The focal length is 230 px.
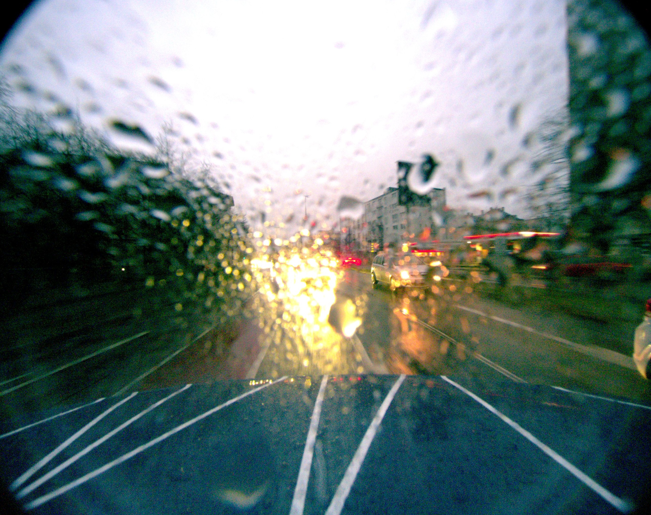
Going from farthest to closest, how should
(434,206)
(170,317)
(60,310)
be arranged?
(434,206), (60,310), (170,317)

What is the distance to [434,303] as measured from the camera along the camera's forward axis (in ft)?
37.1

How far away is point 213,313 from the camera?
286 inches

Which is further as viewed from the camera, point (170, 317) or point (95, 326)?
point (170, 317)

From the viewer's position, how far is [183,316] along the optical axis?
23.1 feet

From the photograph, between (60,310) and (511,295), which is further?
(60,310)

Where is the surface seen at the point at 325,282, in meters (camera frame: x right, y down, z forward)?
(-0.09, 1.21, 12.27)

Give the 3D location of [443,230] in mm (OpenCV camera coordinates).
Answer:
(5700, -1441, 11116)

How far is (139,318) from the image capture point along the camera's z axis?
7.21 metres

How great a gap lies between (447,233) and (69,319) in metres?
14.4

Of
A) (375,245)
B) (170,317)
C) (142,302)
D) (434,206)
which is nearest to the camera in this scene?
(170,317)

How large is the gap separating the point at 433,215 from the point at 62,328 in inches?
538

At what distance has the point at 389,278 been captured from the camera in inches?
390

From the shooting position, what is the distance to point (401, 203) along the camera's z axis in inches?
456

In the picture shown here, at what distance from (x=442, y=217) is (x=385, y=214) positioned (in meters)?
53.4

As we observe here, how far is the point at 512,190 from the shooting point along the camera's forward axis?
32.2 feet

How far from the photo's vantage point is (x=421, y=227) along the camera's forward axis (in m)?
11.6

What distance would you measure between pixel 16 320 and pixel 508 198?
1783 centimetres

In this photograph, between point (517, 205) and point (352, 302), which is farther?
point (517, 205)

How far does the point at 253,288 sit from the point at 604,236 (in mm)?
27033

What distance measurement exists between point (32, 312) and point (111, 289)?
369cm

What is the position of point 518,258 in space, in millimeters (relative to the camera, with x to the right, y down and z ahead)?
(20058, -113, 23920)

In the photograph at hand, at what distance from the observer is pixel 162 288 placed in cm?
1378
